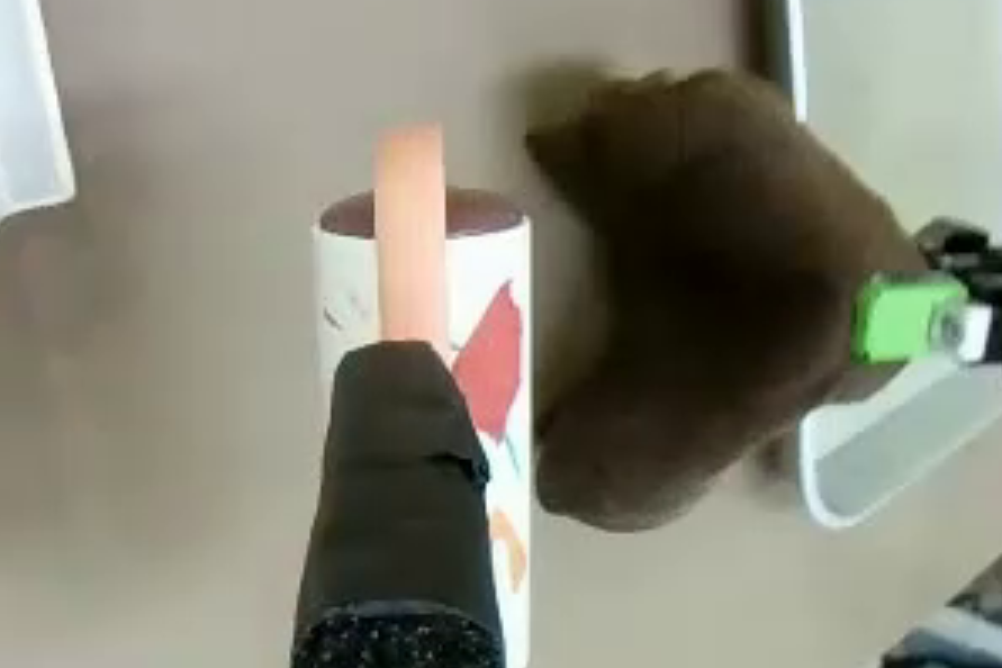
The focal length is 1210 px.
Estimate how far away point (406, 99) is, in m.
0.36
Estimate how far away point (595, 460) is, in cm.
38.5
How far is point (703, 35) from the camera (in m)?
0.44
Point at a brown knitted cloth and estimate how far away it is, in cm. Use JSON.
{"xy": [743, 237], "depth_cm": 34.3}
